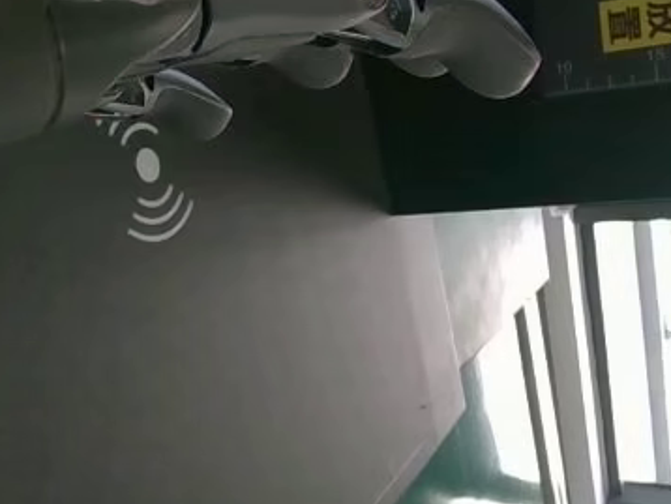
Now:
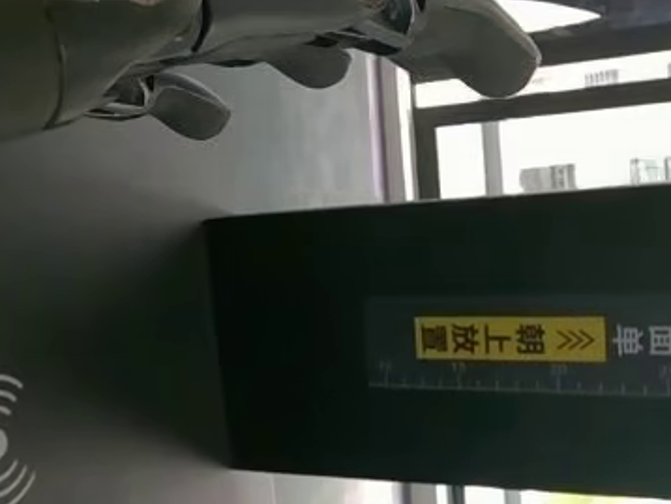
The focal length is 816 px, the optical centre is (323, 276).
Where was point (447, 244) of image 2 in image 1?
out of view
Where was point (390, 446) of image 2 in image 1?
[571, 165]
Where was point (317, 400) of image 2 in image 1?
[483, 123]
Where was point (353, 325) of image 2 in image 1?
[522, 26]
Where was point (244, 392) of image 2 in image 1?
[398, 128]
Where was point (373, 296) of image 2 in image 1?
out of view
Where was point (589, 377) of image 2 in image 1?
out of view
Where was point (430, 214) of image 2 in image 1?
out of view
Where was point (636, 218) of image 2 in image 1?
out of view
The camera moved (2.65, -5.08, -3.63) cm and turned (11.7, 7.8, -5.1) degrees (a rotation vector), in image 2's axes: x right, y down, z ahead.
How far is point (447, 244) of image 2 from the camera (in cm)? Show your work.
Match in image 1: out of view, so can't triangulate
Depth: about 37.2 cm
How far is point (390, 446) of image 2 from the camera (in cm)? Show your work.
Match in image 1: (571, 165)
Lens distortion: small
Without the rotation = (571, 165) rotated by (-11.7, -7.8, 5.1) degrees = (454, 350)
Parallax in y = 350 - 446 = -96 px
Pixels from centre = 350 - 276 = 74 px
Depth = (focal length * move down - pixels from centre * move ahead) / parallax = (816 * (-5.08) - 74 * (-3.63)) / (-96) = (-4145.28 - (-268.62)) / (-96) = -3876.66 / (-96) = 40.4 cm
